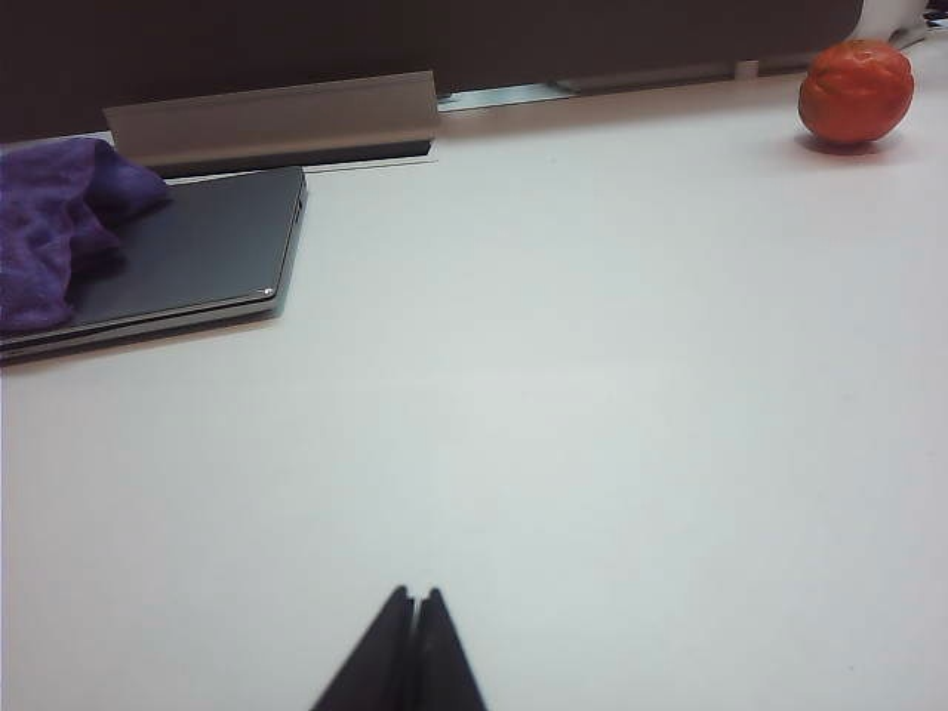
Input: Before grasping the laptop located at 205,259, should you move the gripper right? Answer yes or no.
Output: no
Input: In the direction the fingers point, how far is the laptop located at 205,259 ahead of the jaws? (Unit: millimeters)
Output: It's 365 mm.
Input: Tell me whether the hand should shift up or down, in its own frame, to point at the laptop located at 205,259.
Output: It's down.
